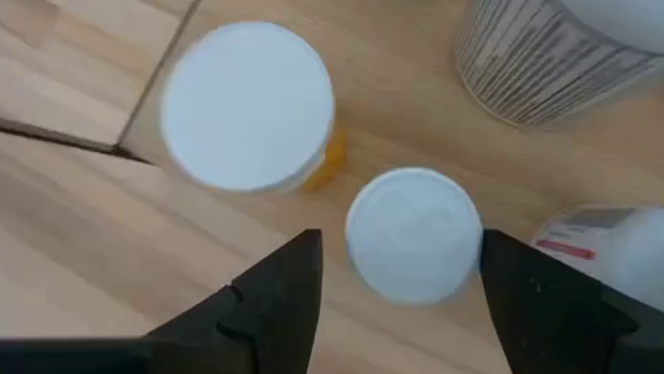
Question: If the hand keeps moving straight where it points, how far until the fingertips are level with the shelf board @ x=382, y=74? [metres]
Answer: 0.087

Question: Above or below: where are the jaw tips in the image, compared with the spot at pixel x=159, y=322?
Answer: above

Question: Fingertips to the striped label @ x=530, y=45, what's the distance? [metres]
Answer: 0.059

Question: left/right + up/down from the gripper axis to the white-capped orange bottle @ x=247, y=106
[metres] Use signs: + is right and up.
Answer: [-0.040, 0.032]

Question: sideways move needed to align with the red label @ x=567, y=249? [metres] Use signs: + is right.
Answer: 0.050

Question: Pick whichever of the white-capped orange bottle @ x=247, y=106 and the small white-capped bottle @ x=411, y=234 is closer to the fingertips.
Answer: small white-capped bottle

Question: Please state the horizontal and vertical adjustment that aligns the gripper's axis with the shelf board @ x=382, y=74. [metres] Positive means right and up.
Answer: [-0.004, 0.030]

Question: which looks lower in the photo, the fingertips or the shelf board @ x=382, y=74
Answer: the fingertips

